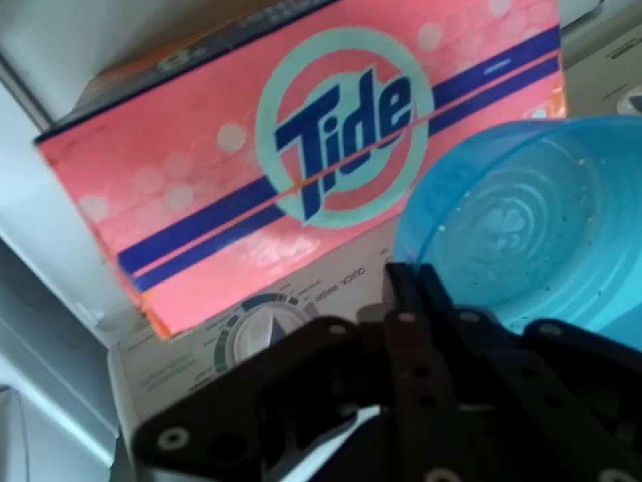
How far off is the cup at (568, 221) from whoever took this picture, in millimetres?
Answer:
200 millimetres
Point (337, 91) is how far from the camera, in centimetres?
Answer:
20.7 centimetres
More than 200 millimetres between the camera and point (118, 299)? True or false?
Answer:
true
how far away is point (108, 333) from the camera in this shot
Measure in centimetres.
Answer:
44.8 centimetres
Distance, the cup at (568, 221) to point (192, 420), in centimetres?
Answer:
17.1 centimetres
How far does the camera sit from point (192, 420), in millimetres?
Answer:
89 millimetres
